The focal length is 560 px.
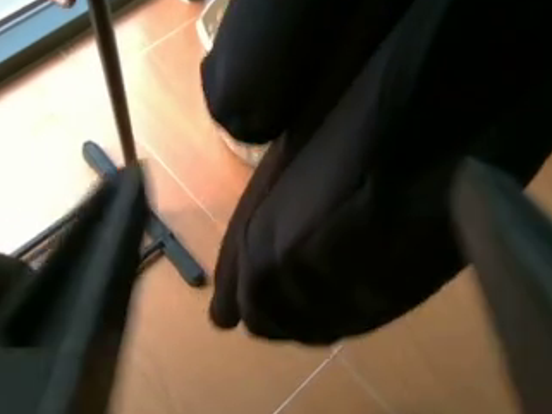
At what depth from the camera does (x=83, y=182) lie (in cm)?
119.6

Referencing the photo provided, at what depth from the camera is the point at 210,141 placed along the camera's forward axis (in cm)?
129.2

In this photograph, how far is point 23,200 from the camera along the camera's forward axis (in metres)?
1.157

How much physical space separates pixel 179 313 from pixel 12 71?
68.5 centimetres

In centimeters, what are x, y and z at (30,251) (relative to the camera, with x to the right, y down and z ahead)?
(-50.4, 9.1, 112.9)

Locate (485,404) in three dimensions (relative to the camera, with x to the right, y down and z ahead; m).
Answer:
(0.419, 0.395, 1.119)

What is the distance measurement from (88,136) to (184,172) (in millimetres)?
230

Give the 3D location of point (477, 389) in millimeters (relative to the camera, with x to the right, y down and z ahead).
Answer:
(405, 367, 1129)

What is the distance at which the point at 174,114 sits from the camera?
1302mm

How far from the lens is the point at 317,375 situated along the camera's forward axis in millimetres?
1132

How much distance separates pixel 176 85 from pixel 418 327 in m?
0.781

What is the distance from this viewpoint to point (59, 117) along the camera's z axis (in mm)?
1243

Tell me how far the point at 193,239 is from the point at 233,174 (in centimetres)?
18.1

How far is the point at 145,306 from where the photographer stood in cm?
114.4

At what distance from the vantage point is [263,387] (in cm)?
111.3

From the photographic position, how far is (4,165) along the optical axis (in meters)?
1.181

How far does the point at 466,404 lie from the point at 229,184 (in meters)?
0.672

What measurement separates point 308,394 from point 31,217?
0.672 metres
